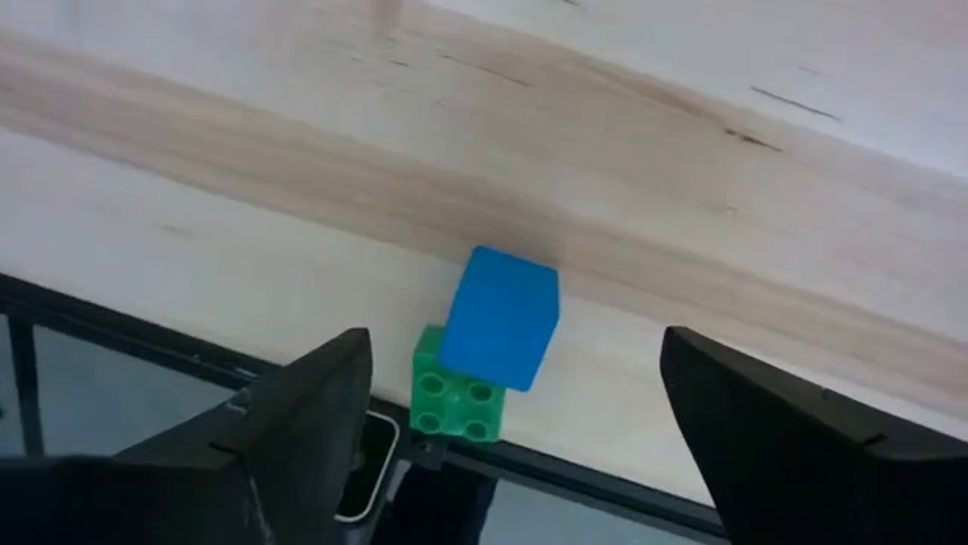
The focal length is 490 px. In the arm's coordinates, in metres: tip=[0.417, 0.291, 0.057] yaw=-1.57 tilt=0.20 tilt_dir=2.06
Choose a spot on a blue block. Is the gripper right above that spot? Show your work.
Blue block: pixel (502, 320)
Spot straight below the gripper: (547, 247)
Offset right in the picture ≈ -0.010 m
Offset up in the picture ≈ -0.011 m
Picture right, in the arm's axes = (cos(yaw), sin(yaw)) = (cos(-1.57), sin(-1.57)) = (0.001, -1.000)
Picture up, in the arm's axes = (-sin(yaw), cos(yaw)) = (1.000, 0.001)
Move = offset right · picture right + offset up · picture up = -0.010 · (0.001, -1.000) + (-0.011) · (1.000, 0.001) = (-0.011, 0.010) m
Goal = tip + move = (0.417, 0.291) + (-0.011, 0.010) = (0.406, 0.301) m
Length of the move = √((-0.011)² + 0.010²) = 0.015 m
Lined up (within 0.02 m)? 0.015 < 0.02, so yes
